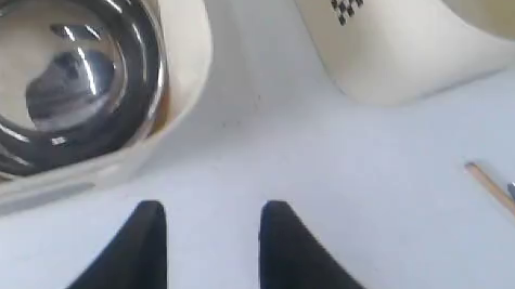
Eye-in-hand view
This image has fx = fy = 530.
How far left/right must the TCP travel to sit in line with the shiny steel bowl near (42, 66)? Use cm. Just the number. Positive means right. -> -8.7
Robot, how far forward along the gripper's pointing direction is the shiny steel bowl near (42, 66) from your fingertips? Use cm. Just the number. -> 16.4
